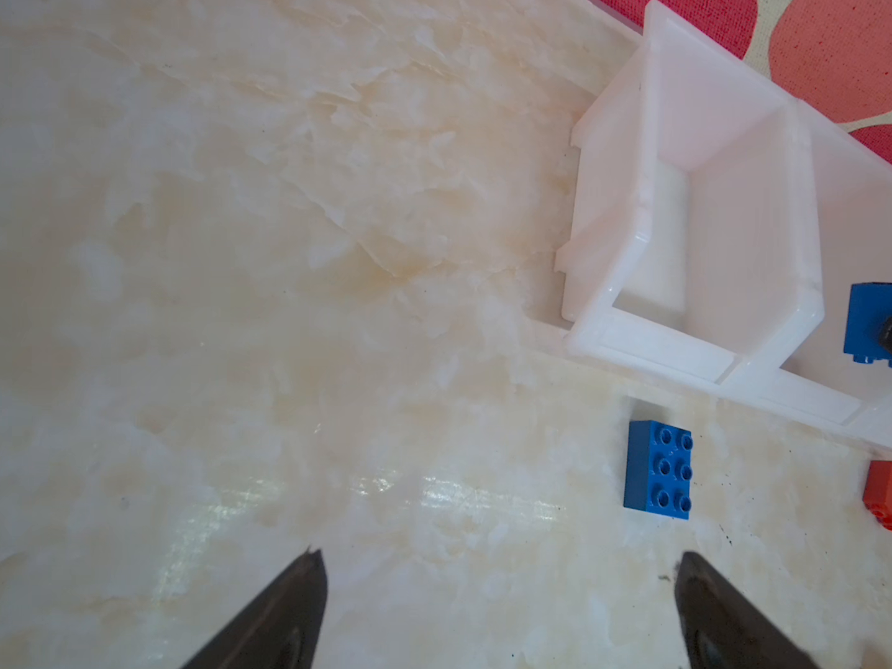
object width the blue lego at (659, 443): 38 mm
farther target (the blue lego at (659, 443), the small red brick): the small red brick
